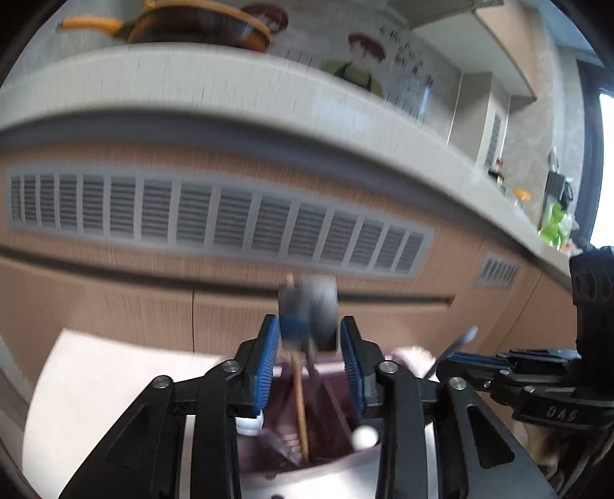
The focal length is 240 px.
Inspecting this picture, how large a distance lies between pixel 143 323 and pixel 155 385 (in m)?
0.19

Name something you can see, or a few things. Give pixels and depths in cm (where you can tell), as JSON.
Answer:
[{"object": "dark purple utensil holder", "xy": [329, 418], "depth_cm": 15.8}, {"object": "grey vent grille", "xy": [215, 218], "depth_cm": 18.5}, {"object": "orange-handled pan", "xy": [200, 27]}, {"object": "grey counter", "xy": [191, 77], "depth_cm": 10.9}, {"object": "blurred grey-headed utensil", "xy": [311, 307], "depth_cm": 12.9}]

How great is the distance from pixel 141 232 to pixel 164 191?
43mm

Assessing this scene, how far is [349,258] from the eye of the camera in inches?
9.71

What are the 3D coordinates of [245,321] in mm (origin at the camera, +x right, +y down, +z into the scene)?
(-68, 68, 246)

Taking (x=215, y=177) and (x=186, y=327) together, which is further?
(x=186, y=327)

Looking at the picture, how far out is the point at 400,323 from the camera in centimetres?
33.4

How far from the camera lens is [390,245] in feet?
0.84

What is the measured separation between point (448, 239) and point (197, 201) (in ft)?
1.01

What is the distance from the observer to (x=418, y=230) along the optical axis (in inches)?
10.30

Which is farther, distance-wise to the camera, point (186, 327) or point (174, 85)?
point (186, 327)

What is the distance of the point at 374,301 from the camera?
29.3 centimetres

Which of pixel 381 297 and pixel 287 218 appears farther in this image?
pixel 381 297

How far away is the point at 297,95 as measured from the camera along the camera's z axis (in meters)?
0.14

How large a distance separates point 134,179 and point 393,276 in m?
0.30

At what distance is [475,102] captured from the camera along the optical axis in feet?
2.19

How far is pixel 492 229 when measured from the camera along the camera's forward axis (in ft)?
1.06

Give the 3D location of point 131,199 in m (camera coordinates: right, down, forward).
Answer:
(-0.147, -0.049, 0.151)
